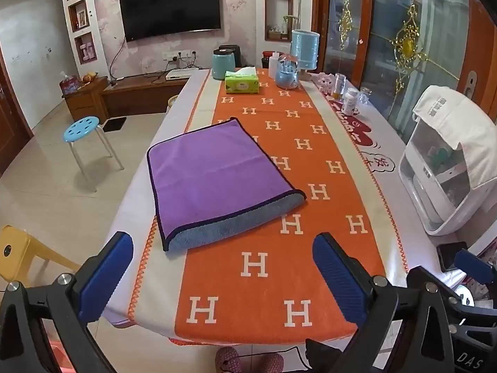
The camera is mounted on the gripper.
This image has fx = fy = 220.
If your backpack had only a little room left, which would be harder to squeeze in: the purple towel at (216, 186) or the teal canister?
The purple towel.

In a largest-first ranking, would it be wrong to place the purple towel at (216, 186) behind the teal canister?
Yes.

